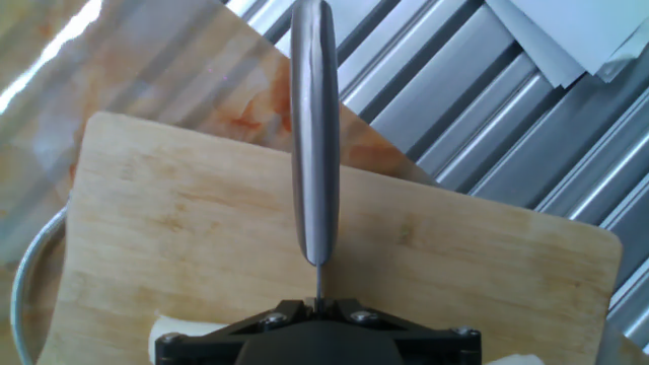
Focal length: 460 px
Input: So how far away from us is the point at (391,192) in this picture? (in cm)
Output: 27.8 cm.
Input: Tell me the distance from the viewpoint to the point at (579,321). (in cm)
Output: 27.9 cm.
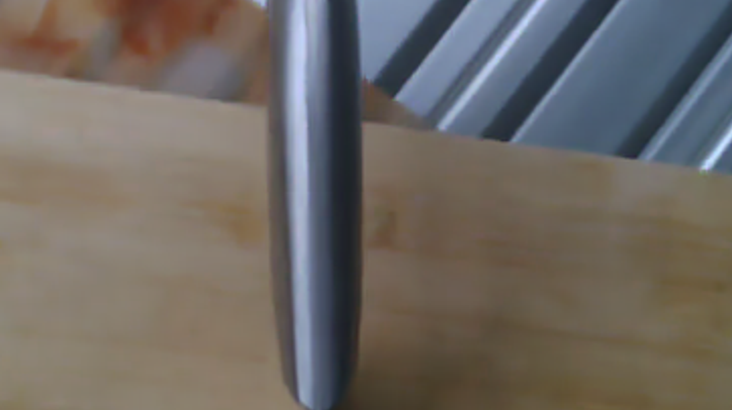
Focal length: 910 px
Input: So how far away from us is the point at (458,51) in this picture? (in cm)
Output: 31.2 cm.
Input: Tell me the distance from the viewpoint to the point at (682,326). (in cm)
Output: 29.3 cm.
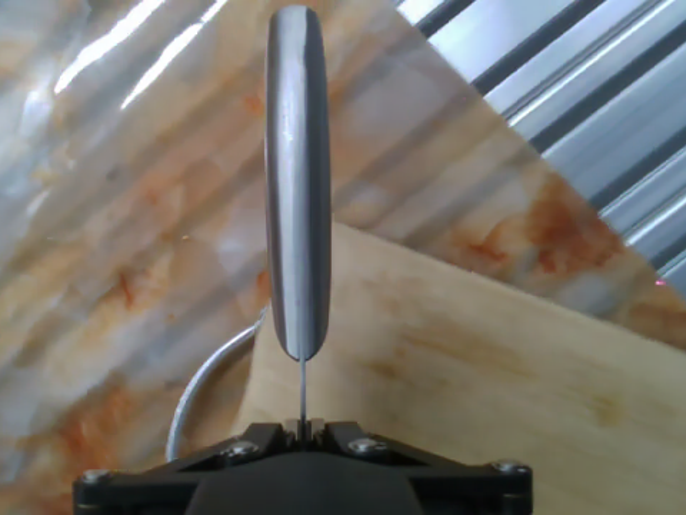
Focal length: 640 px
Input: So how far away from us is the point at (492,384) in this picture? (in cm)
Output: 30.1 cm.
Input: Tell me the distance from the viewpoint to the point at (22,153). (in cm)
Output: 33.8 cm.
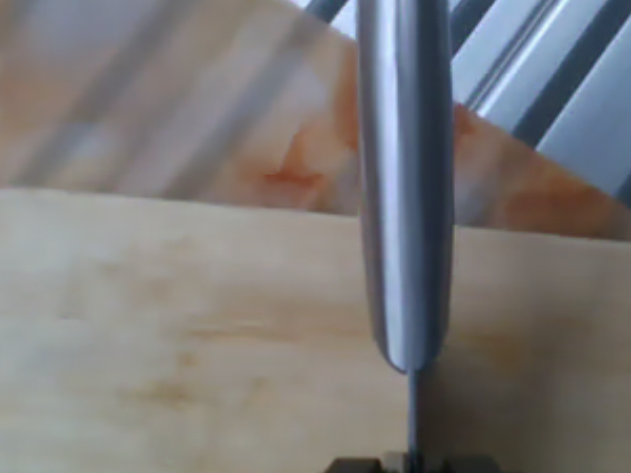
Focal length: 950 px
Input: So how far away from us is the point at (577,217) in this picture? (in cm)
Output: 30.2 cm.
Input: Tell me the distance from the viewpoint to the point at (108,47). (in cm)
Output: 31.8 cm.
